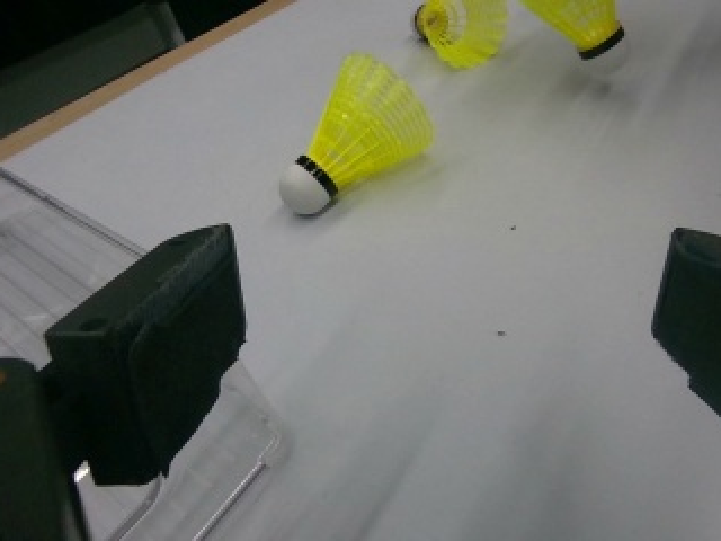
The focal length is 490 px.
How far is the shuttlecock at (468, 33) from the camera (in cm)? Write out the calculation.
Actual size ≈ 6.4 cm
Edge pixels: (417, 33), (503, 33)
Size in pixels = 503 − 417 = 86 px
Depth = focal length × actual size ÷ size in pixels = 490 × 6.4 ÷ 86 = 36.5 cm
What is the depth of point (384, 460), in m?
0.163
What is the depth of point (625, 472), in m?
0.150
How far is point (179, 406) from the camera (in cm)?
7.4
